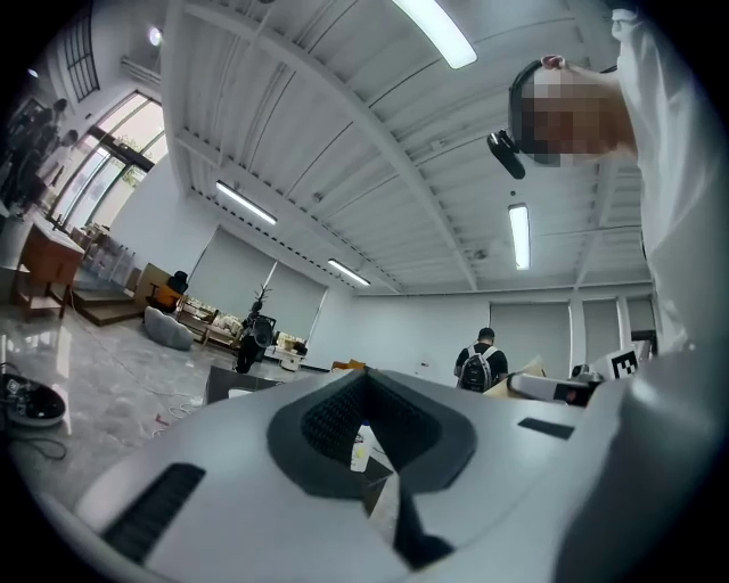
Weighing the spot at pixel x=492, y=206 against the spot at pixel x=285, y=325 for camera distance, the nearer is the spot at pixel x=492, y=206.
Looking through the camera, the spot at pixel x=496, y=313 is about 3.04 metres away.
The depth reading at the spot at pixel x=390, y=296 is 4.95 metres.
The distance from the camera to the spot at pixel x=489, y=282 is 3.14 metres.
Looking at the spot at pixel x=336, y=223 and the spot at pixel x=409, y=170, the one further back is the spot at pixel x=336, y=223.
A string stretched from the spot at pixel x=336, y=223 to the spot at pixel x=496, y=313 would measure 3.63 metres.
